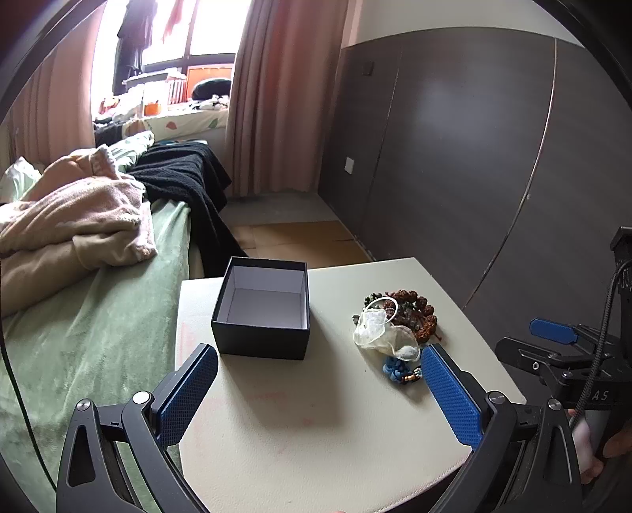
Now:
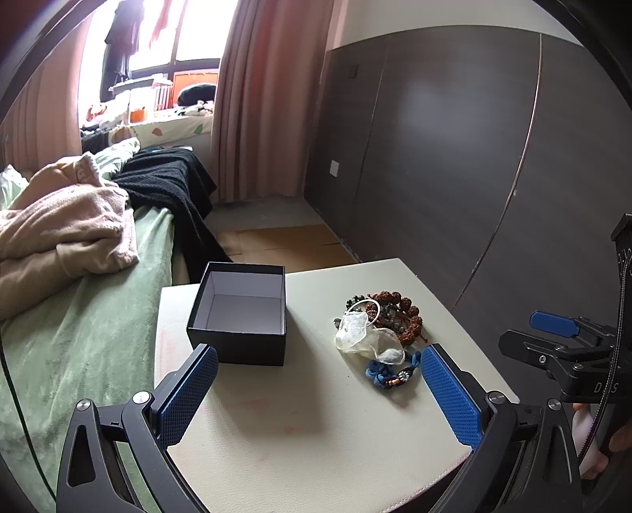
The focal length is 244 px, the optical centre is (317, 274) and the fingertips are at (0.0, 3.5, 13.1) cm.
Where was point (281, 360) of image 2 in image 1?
[302, 354]
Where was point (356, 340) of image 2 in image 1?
[375, 336]
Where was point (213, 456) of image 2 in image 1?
[232, 447]
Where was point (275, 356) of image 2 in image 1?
[296, 351]
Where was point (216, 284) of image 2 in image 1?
[237, 278]
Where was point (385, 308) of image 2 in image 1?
[402, 306]
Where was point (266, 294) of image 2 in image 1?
[287, 289]
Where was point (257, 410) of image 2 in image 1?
[277, 403]
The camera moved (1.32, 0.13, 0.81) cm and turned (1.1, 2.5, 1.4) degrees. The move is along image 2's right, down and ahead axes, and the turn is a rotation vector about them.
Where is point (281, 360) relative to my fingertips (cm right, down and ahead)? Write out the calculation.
In image 1: (302, 354)
Lens distortion: too large to triangulate
Depth ≈ 25.6 cm
Right of the camera ≈ -4.1 cm
Down from the camera ≈ 9.5 cm
From the fingertips = (right, down, depth) - fingertips = (-4.1, 9.5, 25.6) - (0.0, 3.5, 13.1) = (-4.1, 6.0, 12.5) cm
Would the fingertips close on that exact spot? no
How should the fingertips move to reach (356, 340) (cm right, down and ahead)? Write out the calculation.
In image 1: (375, 336)
Lens distortion: small
Without the rotation = (375, 336) rotated by (-1.1, -2.5, -1.4) degrees = (366, 339)
Parallax in x = 366 - 356 = 10 px
Pixels from centre = 366 - 317 = 49 px
Depth = (focal length · move right - pixels from centre · move ahead) / parallax = (244 · 1.32 - 49 · 0.81) / 10 = (322.08 - 39.69) / 10 = 282.39 / 10 = 28.2 cm
Right of the camera ≈ 4.6 cm
Down from the camera ≈ 7.9 cm
From the fingertips = (right, down, depth) - fingertips = (4.6, 7.9, 28.2) - (0.0, 3.5, 13.1) = (4.6, 4.4, 15.1) cm
Would the fingertips close on that exact spot? no
